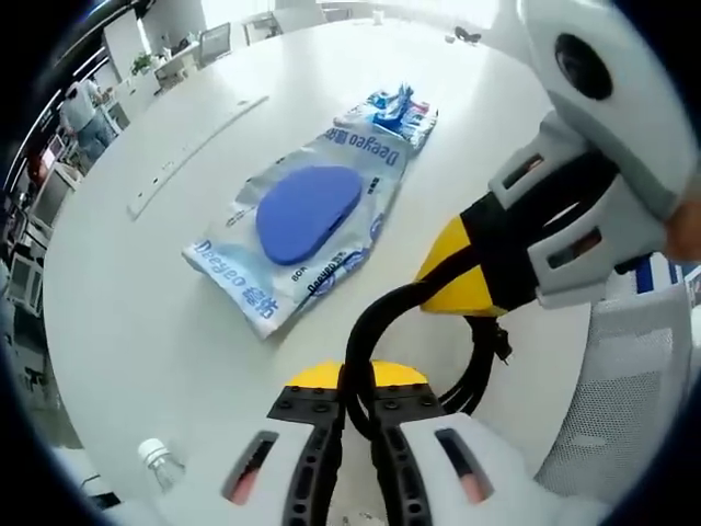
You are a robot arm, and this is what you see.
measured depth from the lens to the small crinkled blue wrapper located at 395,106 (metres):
0.252
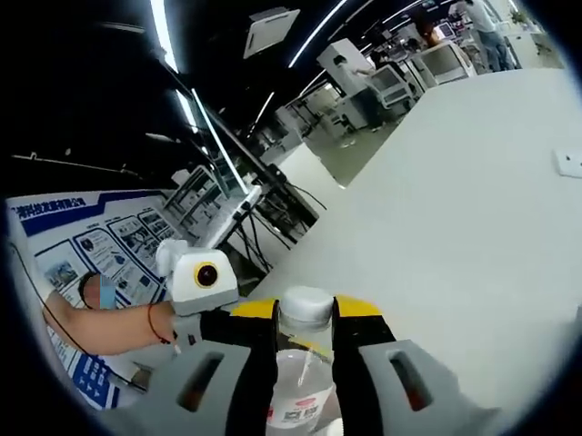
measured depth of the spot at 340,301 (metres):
0.100
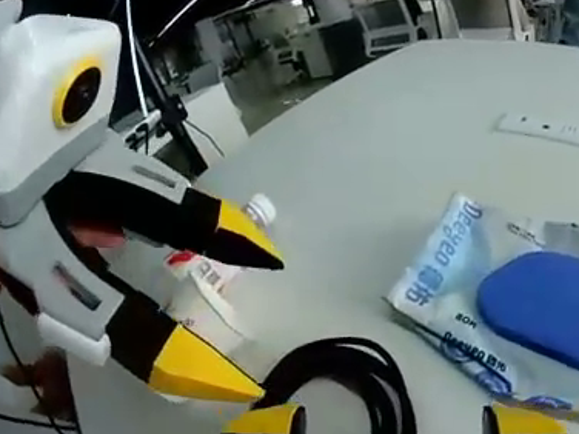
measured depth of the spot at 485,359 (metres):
0.140
